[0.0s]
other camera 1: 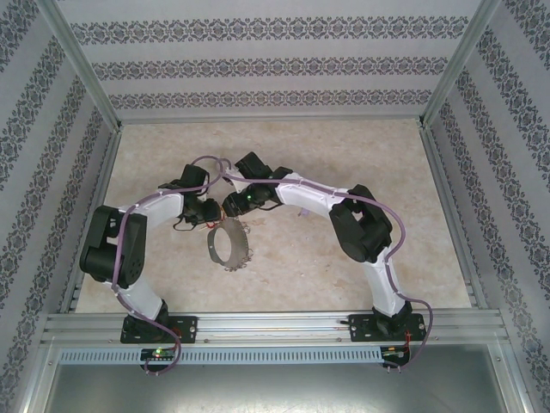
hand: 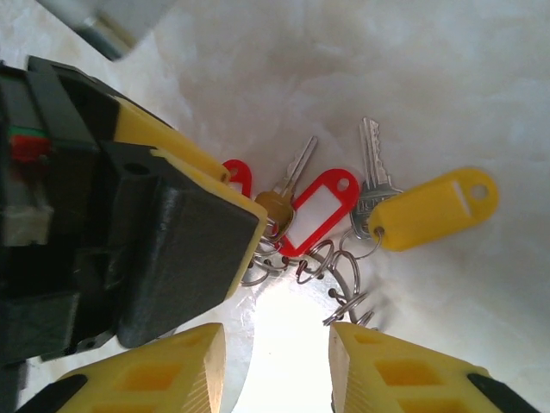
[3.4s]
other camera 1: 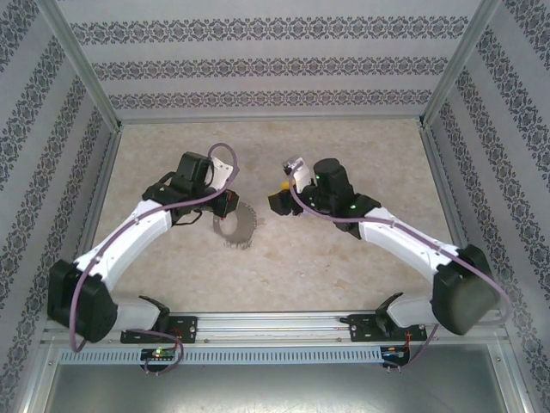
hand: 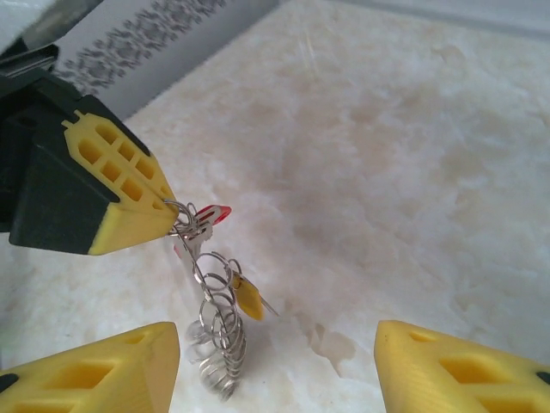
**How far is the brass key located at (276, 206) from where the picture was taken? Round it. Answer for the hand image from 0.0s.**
Depth: 16 cm.

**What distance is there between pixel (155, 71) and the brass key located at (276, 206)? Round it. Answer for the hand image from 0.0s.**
They're about 13 cm apart.

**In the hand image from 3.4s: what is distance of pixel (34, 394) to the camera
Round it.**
Roughly 6 cm from the viewpoint.

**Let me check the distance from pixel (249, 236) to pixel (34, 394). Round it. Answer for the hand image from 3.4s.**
Just about 31 cm.

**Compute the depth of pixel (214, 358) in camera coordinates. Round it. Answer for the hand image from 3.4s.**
Maybe 30 cm.

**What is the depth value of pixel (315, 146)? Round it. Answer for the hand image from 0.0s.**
Maybe 16 cm.

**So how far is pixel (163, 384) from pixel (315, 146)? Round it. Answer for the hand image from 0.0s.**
roughly 12 cm

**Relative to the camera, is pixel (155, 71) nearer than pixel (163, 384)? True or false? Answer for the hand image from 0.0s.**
false

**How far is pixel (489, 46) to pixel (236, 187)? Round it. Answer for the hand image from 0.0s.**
It comes to 12 cm.

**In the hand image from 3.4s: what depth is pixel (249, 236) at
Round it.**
Approximately 37 cm.

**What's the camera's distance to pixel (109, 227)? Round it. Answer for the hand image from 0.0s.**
Estimated at 8 cm.

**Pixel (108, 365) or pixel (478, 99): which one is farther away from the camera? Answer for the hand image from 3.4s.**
That would be pixel (478, 99).

